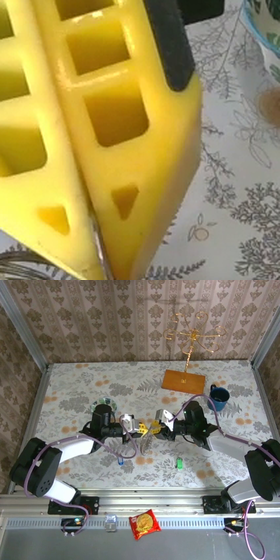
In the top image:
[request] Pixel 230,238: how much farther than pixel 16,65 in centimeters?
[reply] About 17.8 cm
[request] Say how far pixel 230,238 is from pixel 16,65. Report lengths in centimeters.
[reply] About 20.2 cm
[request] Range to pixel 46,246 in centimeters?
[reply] About 9.0 cm
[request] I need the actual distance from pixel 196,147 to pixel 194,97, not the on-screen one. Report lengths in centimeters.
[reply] About 1.1 cm
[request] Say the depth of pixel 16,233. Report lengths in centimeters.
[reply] About 9.1 cm
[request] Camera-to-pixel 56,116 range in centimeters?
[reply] About 9.0 cm
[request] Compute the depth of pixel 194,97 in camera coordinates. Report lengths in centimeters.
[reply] About 9.2 cm
